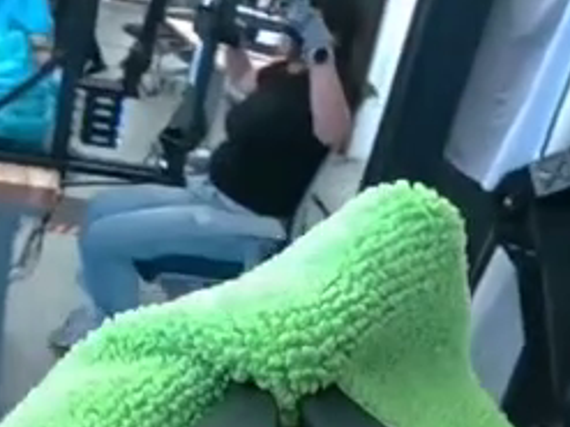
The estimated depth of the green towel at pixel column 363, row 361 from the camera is 0.10 m.
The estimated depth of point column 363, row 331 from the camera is 0.10 m.
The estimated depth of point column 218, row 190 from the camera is 2.28 m.
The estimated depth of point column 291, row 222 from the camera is 2.27 m.
